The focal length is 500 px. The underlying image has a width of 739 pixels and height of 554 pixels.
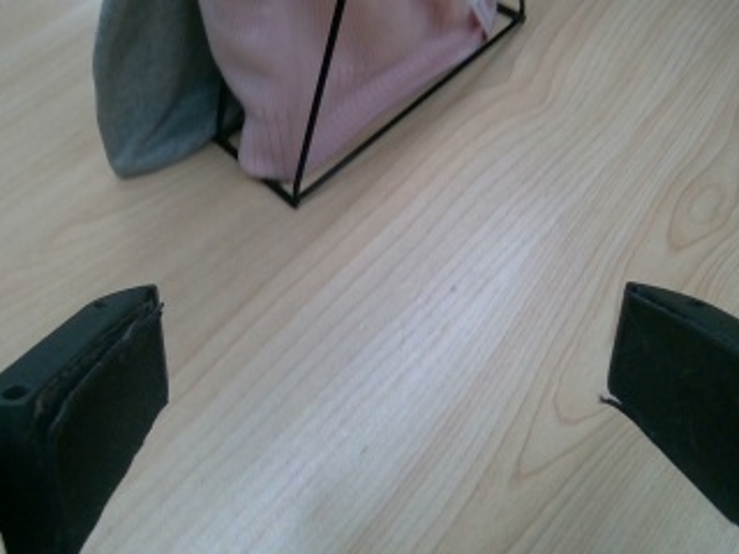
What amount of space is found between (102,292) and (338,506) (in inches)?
5.78

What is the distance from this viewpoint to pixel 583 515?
0.183m

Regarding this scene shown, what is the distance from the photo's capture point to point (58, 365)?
0.063m

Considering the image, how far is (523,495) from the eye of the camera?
187 millimetres

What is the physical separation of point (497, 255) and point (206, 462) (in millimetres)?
154

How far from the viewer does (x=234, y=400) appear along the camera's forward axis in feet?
0.672

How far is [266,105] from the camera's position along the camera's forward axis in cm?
21.8

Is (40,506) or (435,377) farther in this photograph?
(435,377)

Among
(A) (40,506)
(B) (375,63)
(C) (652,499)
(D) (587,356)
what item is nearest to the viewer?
(A) (40,506)

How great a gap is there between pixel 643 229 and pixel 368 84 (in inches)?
5.92

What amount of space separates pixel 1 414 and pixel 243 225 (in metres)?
0.196

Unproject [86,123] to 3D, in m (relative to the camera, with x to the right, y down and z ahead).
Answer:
(-0.168, -0.091, 0.284)

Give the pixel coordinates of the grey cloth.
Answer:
[148, 93]

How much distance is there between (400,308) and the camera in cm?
22.3

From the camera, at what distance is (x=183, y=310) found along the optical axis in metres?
0.225

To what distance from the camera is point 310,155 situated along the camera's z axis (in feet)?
0.823

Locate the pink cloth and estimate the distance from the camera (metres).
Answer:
[352, 79], 0.249 metres

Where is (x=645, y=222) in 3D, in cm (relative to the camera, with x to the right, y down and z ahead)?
(12.8, -2.5, 24.1)

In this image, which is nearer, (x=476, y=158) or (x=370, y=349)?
(x=370, y=349)
